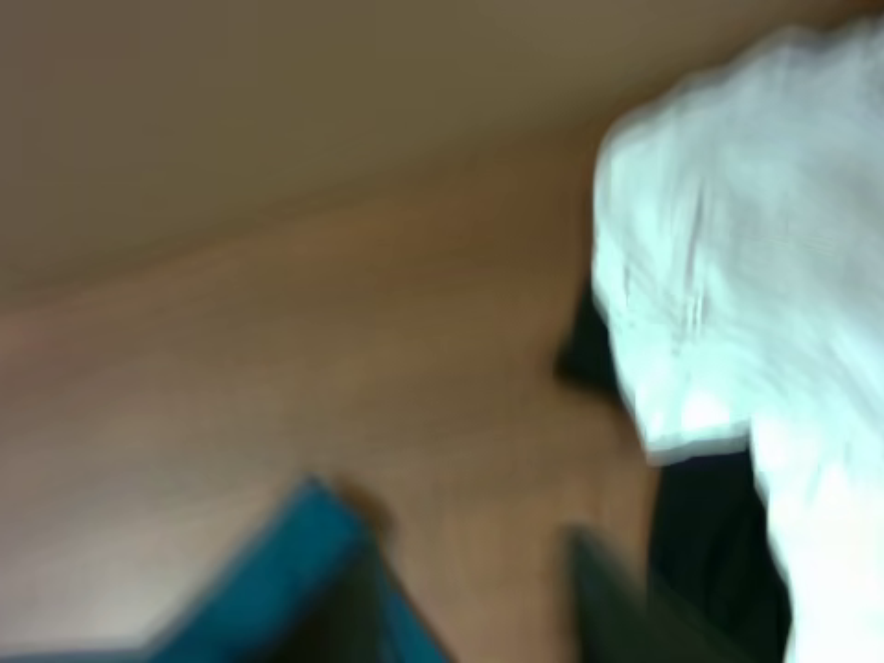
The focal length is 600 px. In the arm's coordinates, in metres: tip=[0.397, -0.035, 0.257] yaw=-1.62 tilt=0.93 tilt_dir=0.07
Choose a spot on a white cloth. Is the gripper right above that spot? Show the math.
White cloth: at (838, 258)
Spot straight below the gripper: (568, 618)
Error right in the image ≈ 0.189 m
Error up in the image ≈ 0.213 m
Image right, in the arm's axes = (cos(yaw), sin(yaw)) = (cos(-1.62), sin(-1.62)) = (-0.049, -0.999)
Image up, in the arm's axes = (-sin(yaw), cos(yaw)) = (0.999, -0.049)
Move = error right · image right + error up · image up = 0.189 · (-0.049, -0.999) + 0.213 · (0.999, -0.049) = (0.204, -0.199) m
Target = tip + move = (0.397, -0.035) + (0.204, -0.199) = (0.601, -0.234) m
Length of the move = √(0.204² + (-0.199)²) = 0.285 m
Lined up (within 0.02 m)? 0.285 ≥ 0.02, so no
